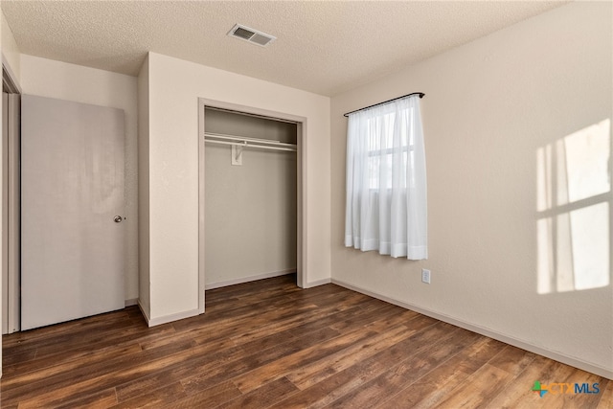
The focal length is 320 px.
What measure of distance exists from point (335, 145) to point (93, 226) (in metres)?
2.85

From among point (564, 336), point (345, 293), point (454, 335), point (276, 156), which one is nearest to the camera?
point (564, 336)

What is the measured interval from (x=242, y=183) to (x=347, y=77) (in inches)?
74.9

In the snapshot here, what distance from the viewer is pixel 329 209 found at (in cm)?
423

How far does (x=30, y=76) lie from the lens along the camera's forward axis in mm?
2926

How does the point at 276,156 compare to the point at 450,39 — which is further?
the point at 276,156

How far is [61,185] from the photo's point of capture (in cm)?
292

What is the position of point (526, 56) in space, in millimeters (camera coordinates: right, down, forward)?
(1649, -1107, 2377)

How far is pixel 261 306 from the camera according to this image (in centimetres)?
336

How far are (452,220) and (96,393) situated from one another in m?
2.90

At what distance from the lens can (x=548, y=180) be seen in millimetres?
2268

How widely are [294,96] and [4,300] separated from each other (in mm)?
3394

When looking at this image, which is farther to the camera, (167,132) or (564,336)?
(167,132)

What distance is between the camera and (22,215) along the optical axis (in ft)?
9.08

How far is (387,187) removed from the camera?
334cm

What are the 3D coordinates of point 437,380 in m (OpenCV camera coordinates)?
(0.82, 1.10, 1.99)

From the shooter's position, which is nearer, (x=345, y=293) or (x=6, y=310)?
(x=6, y=310)

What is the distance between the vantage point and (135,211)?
135 inches

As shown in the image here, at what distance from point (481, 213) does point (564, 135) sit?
2.59 ft

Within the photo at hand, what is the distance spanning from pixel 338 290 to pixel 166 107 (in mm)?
2770

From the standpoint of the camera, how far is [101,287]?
312 centimetres

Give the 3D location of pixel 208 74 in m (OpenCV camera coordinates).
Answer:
(-0.99, -1.31, 3.19)

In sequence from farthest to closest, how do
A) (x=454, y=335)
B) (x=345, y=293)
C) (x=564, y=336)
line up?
(x=345, y=293), (x=454, y=335), (x=564, y=336)
